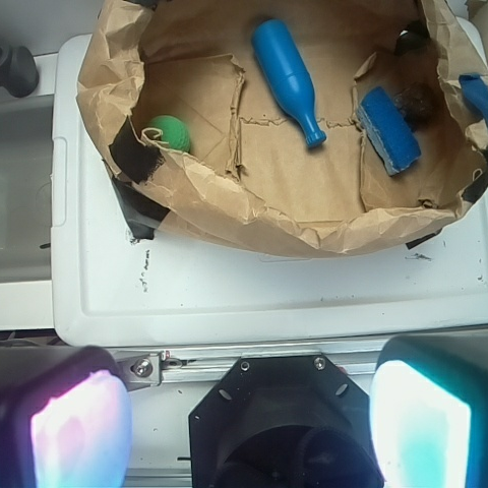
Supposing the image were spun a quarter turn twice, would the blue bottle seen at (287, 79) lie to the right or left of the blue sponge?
right
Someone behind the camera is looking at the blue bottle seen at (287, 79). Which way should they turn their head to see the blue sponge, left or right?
right
